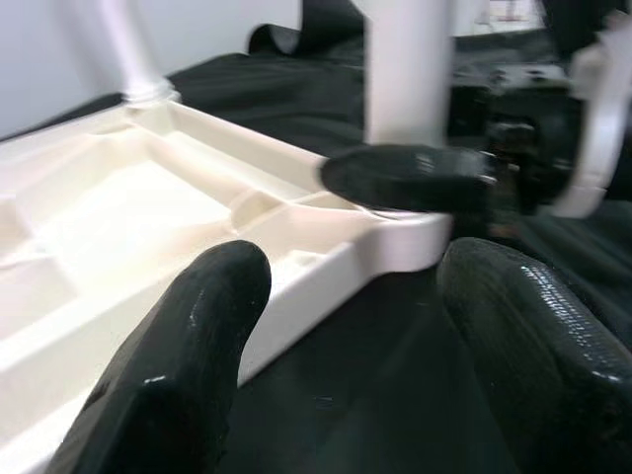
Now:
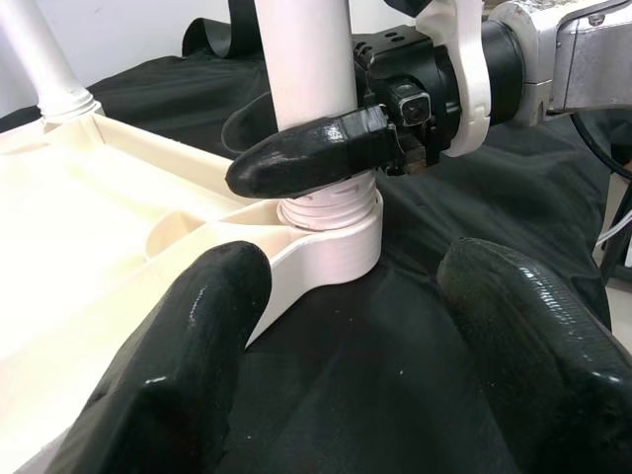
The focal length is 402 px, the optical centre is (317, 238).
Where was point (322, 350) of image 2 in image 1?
[392, 332]
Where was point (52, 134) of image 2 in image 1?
[136, 118]
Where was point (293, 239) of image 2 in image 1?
[365, 225]
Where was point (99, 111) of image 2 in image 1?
[176, 99]
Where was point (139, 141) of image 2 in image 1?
[216, 129]
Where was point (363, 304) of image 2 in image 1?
[432, 293]
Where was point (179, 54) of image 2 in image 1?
[244, 52]
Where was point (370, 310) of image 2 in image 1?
[439, 299]
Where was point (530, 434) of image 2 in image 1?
on the gripper
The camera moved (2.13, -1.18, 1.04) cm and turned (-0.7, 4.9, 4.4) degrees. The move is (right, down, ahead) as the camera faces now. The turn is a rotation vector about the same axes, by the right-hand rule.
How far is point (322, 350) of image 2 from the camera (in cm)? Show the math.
Same point in image 1: (392, 332)
Lens distortion: small
With the camera's turn undone = (392, 332) rotated by (0.7, -4.9, -4.4) degrees = (363, 321)
Parallax in x = 363 − 322 = 41 px
Pixels from centre = 363 − 317 = 46 px
Depth = (focal length × move right − pixels from centre × move ahead) / parallax = (402 × 2.13 − 46 × 1.04) / 41 = (856.26 − 47.84) / 41 = 808.42 / 41 = 19.7 cm
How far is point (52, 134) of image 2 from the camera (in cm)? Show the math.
Same point in image 1: (136, 118)
Lens distortion: small
With the camera's turn undone = (136, 118) rotated by (0.7, -4.9, -4.4) degrees = (83, 123)
Parallax in x = 83 − 52 = 31 px
Pixels from centre = 83 − 317 = -234 px
Depth = (focal length × move right − pixels from centre × move ahead) / parallax = (402 × 2.13 − (-234) × 1.04) / 31 = (856.26 − (-243.36)) / 31 = 1099.62 / 31 = 35.5 cm
